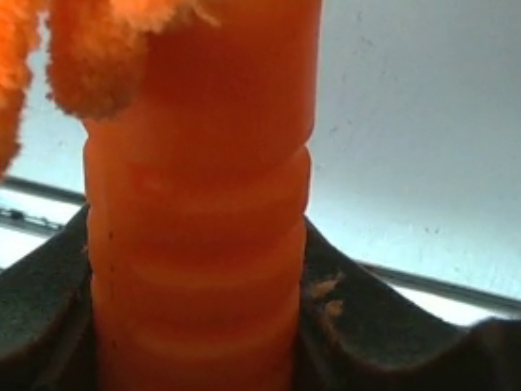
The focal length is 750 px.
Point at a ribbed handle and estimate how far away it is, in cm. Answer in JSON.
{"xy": [198, 173], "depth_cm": 7.5}
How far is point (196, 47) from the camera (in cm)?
7.0
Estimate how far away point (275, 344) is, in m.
0.083
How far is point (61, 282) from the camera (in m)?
0.090
